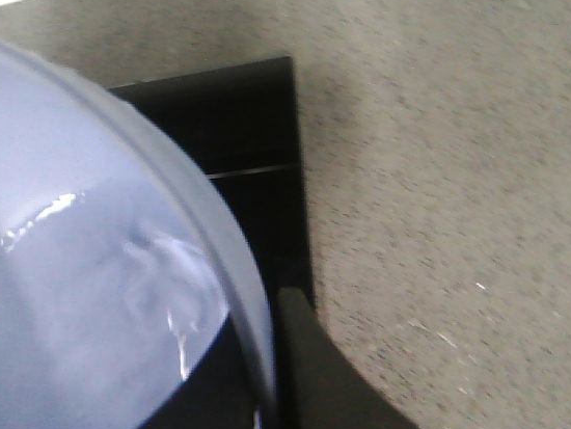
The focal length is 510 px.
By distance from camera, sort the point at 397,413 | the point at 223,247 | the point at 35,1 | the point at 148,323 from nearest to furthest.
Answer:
the point at 397,413 → the point at 223,247 → the point at 148,323 → the point at 35,1

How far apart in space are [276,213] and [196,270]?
8.53 inches

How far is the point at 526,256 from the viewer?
12.42 inches

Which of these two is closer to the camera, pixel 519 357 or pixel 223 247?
pixel 223 247

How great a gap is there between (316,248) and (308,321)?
9.76 inches

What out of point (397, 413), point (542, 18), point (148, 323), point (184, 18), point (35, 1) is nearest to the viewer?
point (397, 413)

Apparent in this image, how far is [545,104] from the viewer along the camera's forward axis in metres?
0.333

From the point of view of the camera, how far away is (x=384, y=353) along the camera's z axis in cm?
32.2

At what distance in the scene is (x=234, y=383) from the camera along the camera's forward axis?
0.078 meters

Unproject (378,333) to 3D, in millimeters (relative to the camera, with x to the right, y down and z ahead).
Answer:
(58, 75, 325)

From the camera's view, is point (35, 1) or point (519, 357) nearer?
point (519, 357)

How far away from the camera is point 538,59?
0.340 m

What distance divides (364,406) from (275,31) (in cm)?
36.5

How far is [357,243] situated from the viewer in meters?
0.340

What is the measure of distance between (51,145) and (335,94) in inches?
10.26

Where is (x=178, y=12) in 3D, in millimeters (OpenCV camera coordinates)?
(-91, -170, 422)

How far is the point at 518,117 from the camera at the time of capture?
0.335m

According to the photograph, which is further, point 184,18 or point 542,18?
point 184,18

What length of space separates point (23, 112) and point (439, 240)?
0.258 m

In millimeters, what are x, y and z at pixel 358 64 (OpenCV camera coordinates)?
(54, -110, 372)

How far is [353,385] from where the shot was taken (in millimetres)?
78

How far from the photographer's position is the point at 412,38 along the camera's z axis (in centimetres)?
36.5

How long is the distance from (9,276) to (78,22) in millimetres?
364
